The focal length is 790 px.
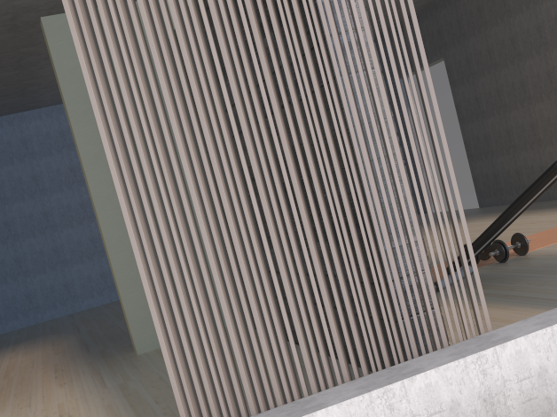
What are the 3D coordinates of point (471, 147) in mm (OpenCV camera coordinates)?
(2541, -806, 10309)

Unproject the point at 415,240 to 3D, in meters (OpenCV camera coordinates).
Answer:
(0.56, 0.13, 3.16)

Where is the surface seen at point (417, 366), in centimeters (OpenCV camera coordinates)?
(44, 50, 245)

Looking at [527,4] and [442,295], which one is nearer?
[442,295]

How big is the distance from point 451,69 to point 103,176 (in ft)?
19.5

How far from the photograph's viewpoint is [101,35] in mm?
2362

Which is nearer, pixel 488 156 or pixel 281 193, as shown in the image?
pixel 281 193

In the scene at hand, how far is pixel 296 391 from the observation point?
2.46m

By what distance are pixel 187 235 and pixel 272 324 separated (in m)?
0.39

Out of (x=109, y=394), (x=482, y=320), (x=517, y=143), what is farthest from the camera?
(x=517, y=143)

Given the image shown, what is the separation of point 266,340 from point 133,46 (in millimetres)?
976

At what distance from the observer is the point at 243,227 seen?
2436 mm

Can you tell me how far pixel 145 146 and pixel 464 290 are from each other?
1.16 m

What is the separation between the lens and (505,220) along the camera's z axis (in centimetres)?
483

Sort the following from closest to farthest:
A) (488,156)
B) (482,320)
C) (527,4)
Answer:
1. (482,320)
2. (527,4)
3. (488,156)

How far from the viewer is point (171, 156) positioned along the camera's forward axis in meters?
2.39

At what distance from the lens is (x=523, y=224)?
7.45 meters

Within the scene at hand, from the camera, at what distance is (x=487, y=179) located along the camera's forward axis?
399 inches

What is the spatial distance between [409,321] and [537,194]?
252 cm

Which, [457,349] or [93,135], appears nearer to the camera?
[457,349]

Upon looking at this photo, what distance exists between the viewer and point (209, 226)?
245 centimetres

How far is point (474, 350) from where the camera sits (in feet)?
8.06

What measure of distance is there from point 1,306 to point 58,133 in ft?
7.99
